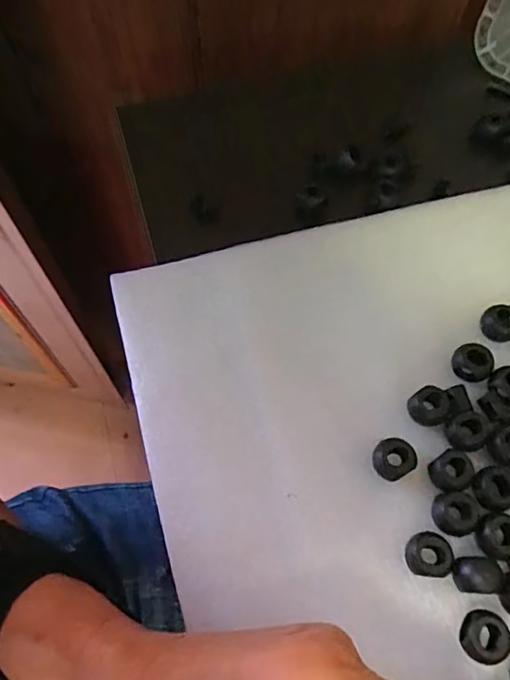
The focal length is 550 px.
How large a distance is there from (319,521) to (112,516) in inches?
9.22

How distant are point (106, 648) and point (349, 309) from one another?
0.17 m

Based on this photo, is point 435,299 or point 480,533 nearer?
point 480,533

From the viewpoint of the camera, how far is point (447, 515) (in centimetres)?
21.9

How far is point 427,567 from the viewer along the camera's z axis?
21.0 cm

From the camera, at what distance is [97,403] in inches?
37.51

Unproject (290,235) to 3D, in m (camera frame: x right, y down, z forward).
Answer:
(0.018, -0.054, 0.285)

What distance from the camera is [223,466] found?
23.7 centimetres

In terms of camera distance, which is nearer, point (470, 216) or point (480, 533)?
point (480, 533)

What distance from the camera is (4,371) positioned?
0.91 m

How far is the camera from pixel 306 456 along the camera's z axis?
23.8 cm

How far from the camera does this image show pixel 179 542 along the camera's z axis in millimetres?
223

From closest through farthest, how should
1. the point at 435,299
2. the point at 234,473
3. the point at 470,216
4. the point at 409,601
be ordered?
the point at 409,601
the point at 234,473
the point at 435,299
the point at 470,216

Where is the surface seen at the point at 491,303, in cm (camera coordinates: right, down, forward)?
(11.4, -1.7, 26.4)

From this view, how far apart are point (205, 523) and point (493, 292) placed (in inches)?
6.81

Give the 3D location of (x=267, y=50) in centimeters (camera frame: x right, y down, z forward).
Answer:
(0.9, -21.8, 41.6)

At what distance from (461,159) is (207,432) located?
8.60 inches

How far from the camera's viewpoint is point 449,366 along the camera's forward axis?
250 millimetres

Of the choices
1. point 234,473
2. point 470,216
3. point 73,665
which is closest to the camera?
point 73,665

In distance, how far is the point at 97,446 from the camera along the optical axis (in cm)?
100.4

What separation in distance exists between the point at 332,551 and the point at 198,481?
0.203 feet

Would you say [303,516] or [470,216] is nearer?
[303,516]

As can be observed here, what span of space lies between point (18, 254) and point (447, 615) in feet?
1.64
